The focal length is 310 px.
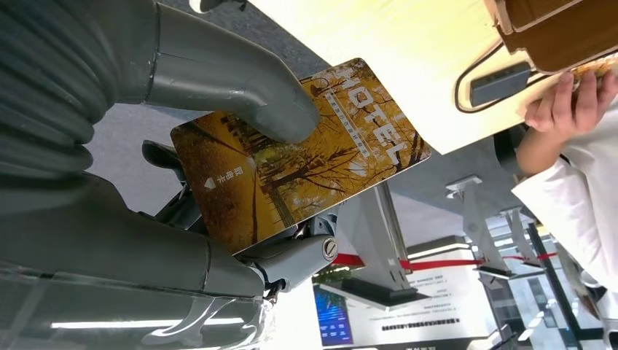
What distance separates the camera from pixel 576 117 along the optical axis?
468 millimetres

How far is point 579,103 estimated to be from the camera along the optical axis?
0.446 meters

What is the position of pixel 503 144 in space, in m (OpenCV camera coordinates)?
(0.623, -0.110, 0.994)

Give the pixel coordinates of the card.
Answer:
(299, 156)

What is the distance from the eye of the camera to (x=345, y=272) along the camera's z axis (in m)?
1.520

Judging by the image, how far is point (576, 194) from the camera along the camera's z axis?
0.623 metres

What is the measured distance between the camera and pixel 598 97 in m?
0.434

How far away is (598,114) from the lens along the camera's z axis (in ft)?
1.465

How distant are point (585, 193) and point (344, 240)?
1.125m

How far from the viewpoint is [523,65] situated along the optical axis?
40.7cm

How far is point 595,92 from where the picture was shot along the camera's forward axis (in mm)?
430

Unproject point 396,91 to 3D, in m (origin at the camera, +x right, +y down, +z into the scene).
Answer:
(0.120, -0.119, 0.425)
